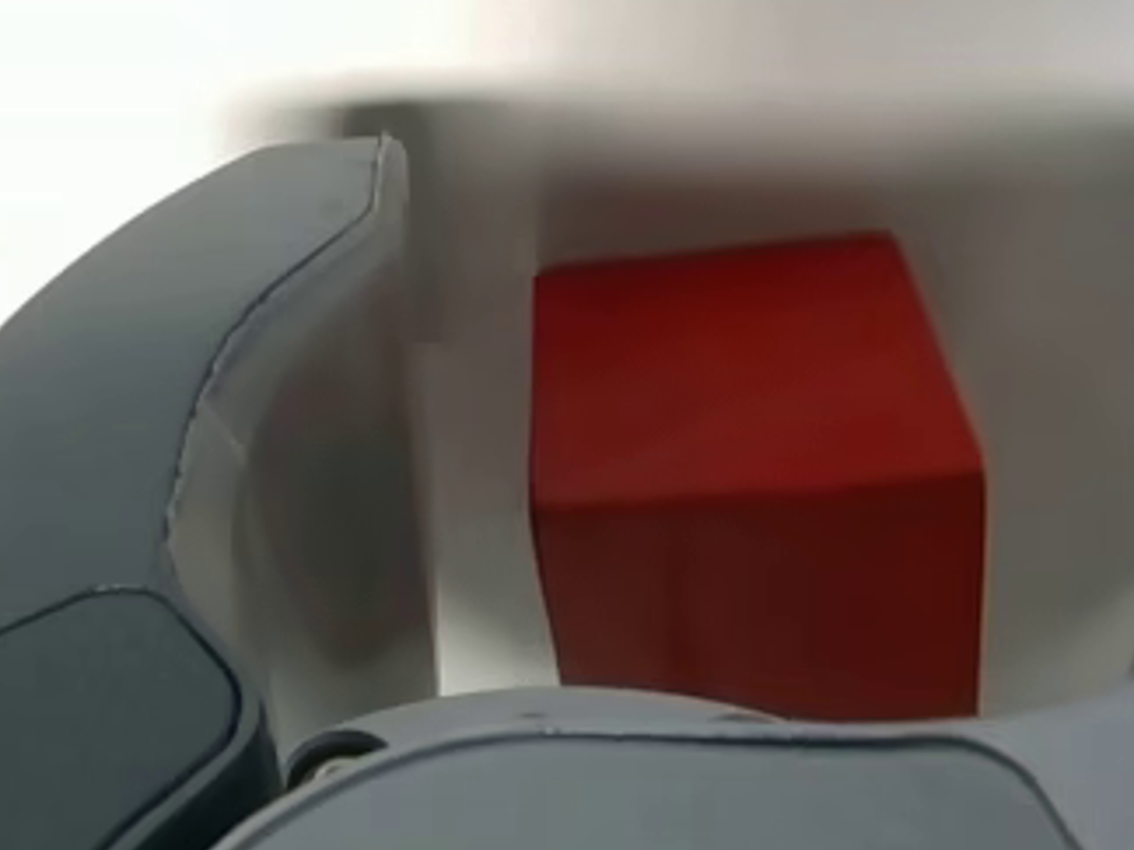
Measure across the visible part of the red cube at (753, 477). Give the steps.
Actual span ≈ 3.9 cm
Edges: (533, 477), (981, 477)
Span in pixels = 981 - 533 = 448 px
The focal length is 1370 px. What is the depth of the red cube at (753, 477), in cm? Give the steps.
Depth = focal length × actual span / span in pixels = 1370 × 3.9 / 448 = 11.9 cm
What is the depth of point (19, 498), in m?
0.08
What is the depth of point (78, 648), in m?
0.07
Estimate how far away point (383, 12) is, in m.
0.14
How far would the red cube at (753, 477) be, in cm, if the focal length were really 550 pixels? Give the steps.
Depth = focal length × actual span / span in pixels = 550 × 3.9 / 448 = 4.8 cm
